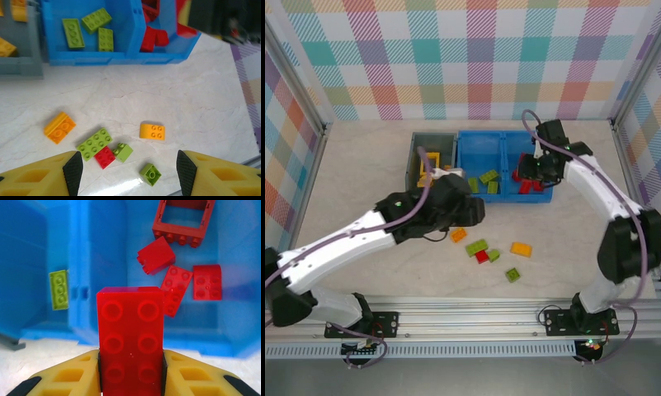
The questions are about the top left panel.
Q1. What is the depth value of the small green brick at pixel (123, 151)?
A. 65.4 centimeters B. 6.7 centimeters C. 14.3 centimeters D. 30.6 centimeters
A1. D. 30.6 centimeters

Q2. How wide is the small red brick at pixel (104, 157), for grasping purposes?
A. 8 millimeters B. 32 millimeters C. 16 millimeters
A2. B. 32 millimeters

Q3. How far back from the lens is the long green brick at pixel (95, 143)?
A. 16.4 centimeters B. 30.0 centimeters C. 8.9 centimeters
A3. B. 30.0 centimeters

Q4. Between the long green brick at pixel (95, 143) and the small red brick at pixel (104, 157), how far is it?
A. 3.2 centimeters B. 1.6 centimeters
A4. A. 3.2 centimeters

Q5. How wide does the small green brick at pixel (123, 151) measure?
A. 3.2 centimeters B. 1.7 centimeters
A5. A. 3.2 centimeters

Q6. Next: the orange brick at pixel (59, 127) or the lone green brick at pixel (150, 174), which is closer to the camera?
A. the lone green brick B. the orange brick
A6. B. the orange brick

